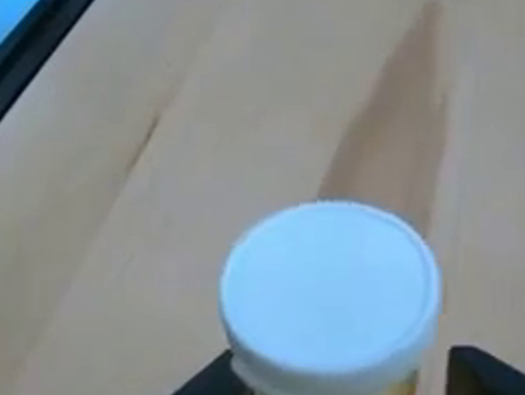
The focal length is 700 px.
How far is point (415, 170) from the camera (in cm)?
18.2
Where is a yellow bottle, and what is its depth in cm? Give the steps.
Pixel: (333, 276)
Opposite edges: (237, 371), (413, 371)
Apparent size = 413 − 237 = 176 px
Physical size ≈ 2.1 cm
Distance = focal length × physical size / apparent size = 700 × 2.1 / 176 = 8.4 cm
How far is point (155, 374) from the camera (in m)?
0.149
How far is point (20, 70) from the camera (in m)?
0.228
